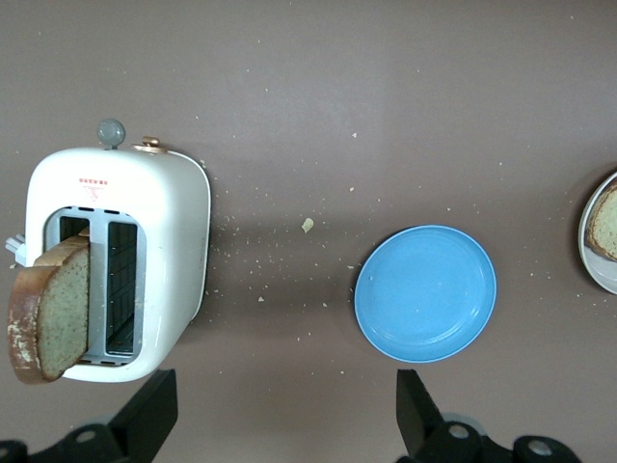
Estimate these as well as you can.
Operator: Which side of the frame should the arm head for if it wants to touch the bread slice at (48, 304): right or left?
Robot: left
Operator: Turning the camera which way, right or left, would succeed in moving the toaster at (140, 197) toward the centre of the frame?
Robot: left
